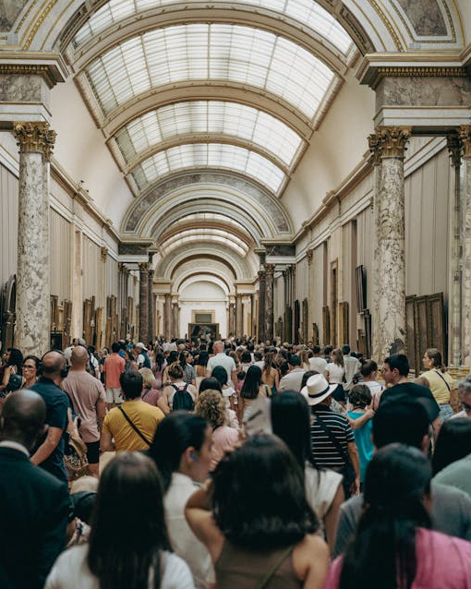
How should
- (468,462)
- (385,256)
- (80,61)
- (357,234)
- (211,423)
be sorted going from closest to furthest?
(468,462), (211,423), (385,256), (80,61), (357,234)

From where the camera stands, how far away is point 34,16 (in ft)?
61.3

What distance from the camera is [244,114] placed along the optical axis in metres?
40.1

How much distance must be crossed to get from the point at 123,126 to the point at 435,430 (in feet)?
89.4

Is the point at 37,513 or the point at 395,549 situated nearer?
the point at 395,549

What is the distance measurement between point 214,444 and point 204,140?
35617mm

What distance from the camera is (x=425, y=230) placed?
22.2m

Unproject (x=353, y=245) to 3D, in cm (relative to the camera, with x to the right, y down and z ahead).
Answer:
(368, -155, 3152)

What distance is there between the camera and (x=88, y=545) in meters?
3.32

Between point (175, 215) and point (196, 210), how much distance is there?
1.22 metres

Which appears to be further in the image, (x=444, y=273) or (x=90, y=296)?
(x=90, y=296)

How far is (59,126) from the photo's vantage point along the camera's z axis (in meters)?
27.3

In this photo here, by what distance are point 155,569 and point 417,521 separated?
2.77 feet

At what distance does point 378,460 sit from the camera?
3.26 meters

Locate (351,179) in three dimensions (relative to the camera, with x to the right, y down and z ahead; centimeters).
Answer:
(344, -342, 2992)

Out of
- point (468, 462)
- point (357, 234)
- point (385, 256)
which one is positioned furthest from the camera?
point (357, 234)

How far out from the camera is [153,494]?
130 inches

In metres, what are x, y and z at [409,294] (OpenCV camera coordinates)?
(4.13, -0.01, 24.01)

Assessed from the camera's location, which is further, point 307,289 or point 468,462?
point 307,289

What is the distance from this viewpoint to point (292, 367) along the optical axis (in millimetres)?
14970

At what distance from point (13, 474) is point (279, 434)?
1.19 m

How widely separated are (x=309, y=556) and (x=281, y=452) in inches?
13.8

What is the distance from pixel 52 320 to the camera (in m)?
28.1
